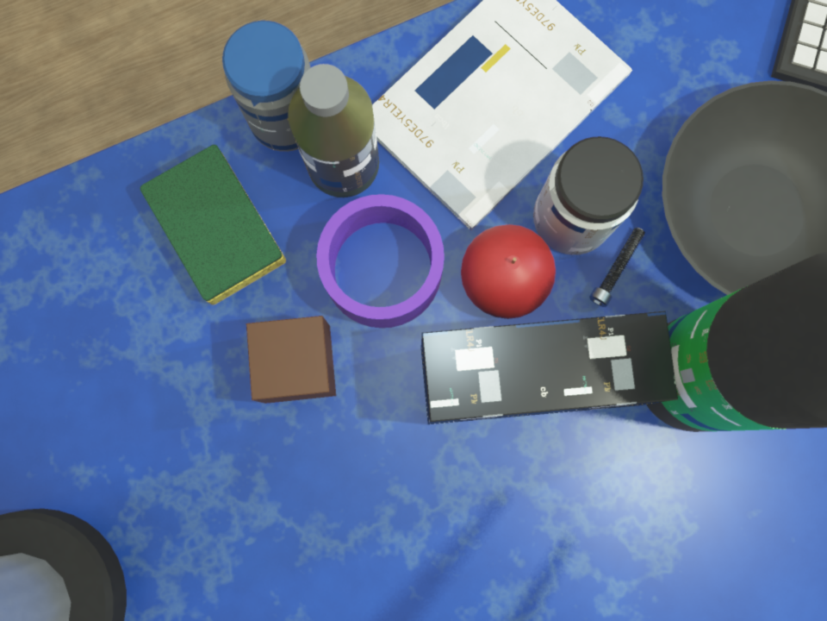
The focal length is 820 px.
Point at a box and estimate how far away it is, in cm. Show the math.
Position in the image: (547, 367)
Edges: (424, 378), (671, 356)
Apparent size = sqrt((671 - 424)^2 + (378 - 356)^2) = 248 px
Real size ≈ 16.4 cm
Depth = focal length * real size / apparent size = 820 * 16.4 / 248 = 54.2 cm
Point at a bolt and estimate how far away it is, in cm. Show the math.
Position in the image: (617, 269)
Edges: (596, 304), (641, 228)
Apparent size = sqrt((641 - 596)^2 + (304 - 228)^2) = 88 px
Real size ≈ 7.1 cm
Depth = focal length * real size / apparent size = 820 * 7.1 / 88 = 66.2 cm
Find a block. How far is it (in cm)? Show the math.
Position in the image: (290, 360)
Edges: (249, 364), (332, 355)
Apparent size = sqrt((332 - 249)^2 + (364 - 355)^2) = 83 px
Real size ≈ 5.9 cm
Depth = focal length * real size / apparent size = 820 * 5.9 / 83 = 58.3 cm
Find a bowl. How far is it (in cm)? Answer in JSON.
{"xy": [749, 182], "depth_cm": 65.4}
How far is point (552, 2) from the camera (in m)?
0.672
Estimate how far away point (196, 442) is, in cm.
62.6
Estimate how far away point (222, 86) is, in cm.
159.8
